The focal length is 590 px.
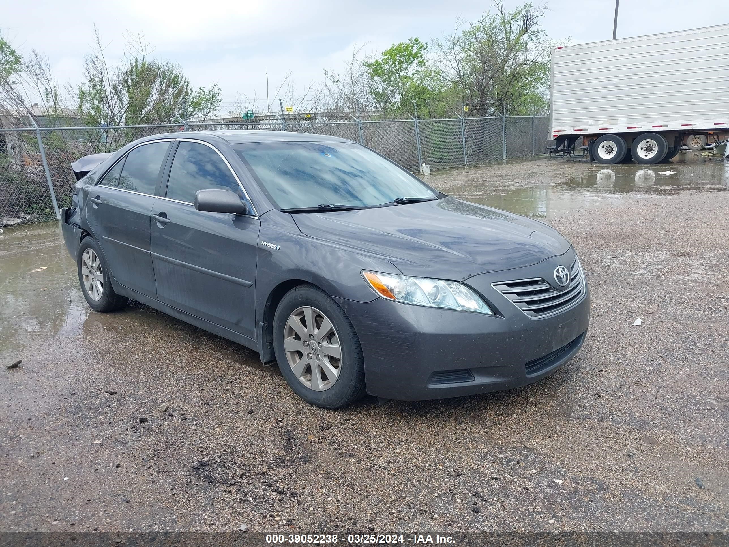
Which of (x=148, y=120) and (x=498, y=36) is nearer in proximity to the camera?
(x=148, y=120)

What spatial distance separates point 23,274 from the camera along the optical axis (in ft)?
23.9

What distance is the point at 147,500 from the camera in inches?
106

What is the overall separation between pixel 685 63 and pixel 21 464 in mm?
22136

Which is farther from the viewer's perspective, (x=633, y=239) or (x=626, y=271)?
(x=633, y=239)

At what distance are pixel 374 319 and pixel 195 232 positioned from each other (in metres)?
1.65

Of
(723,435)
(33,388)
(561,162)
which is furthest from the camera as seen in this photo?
(561,162)

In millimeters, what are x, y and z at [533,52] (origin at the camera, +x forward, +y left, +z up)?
(29172, -8269, 10852)

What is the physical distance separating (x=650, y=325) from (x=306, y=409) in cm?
296

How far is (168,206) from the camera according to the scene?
4359 millimetres

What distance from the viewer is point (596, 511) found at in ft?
8.32

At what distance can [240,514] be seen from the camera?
257 cm

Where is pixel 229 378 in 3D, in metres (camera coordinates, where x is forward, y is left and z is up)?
(4.00, 0.91, -0.71)

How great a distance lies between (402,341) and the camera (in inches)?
119

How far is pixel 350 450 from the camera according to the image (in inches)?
121

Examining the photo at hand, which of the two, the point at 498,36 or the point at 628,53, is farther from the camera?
the point at 498,36

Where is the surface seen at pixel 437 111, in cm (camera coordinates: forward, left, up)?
(3000, -371, 818)

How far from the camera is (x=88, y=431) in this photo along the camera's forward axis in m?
3.32

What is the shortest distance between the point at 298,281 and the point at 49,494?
1.61 m

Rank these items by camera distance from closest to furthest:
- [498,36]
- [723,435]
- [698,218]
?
[723,435], [698,218], [498,36]

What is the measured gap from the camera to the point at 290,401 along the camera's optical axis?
3.64 metres

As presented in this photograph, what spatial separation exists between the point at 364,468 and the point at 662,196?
471 inches

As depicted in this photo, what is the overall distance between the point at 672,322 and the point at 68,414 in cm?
447
